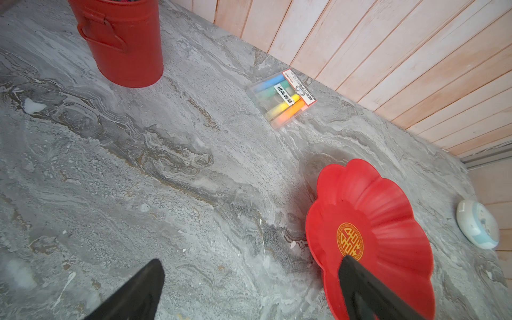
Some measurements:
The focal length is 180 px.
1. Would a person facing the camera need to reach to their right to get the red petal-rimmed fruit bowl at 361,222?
No
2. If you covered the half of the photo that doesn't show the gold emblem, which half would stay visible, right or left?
Right
